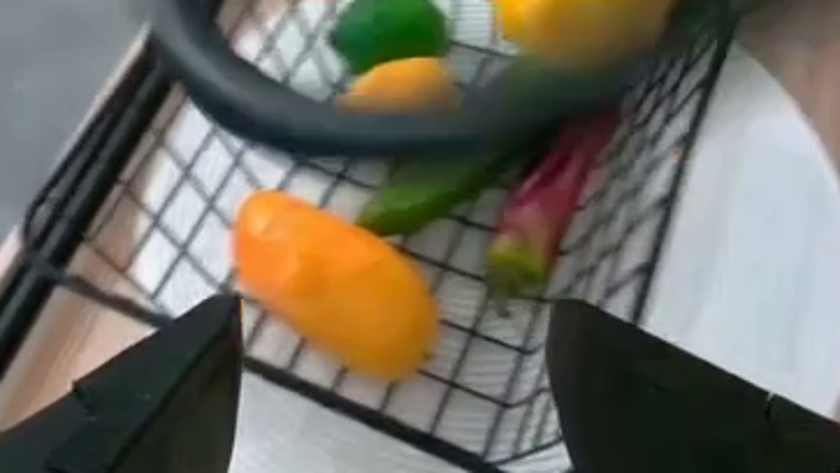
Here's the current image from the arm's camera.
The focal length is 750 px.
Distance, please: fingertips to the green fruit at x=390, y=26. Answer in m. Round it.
0.34 meters
